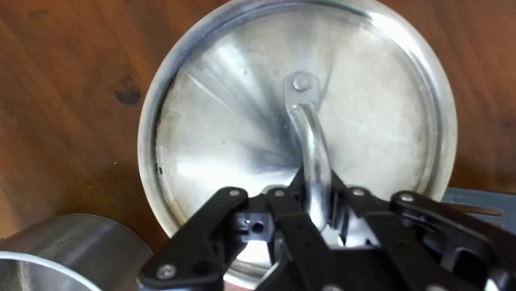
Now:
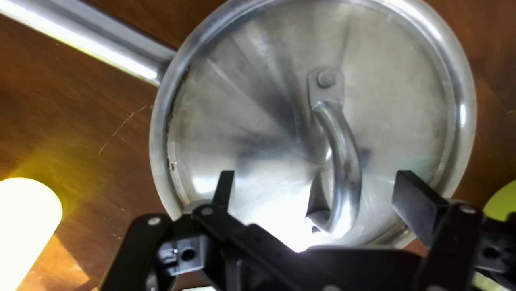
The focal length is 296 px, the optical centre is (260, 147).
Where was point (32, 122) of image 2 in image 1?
out of view
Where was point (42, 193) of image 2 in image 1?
out of view
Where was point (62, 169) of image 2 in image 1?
out of view
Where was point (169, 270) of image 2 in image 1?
on the gripper
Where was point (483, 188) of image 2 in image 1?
out of view
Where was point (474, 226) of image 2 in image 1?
on the gripper
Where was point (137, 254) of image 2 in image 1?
on the gripper
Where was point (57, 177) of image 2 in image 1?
out of view
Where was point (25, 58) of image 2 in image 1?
out of view
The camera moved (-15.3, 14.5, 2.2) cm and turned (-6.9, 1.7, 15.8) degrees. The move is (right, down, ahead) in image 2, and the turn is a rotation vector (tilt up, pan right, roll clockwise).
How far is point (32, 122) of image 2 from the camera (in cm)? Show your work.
Same point in image 1: out of view, so can't triangulate
Depth by eye: about 24.0 cm
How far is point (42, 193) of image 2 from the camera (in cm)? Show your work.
Same point in image 1: out of view, so can't triangulate
Depth by eye: about 25.3 cm
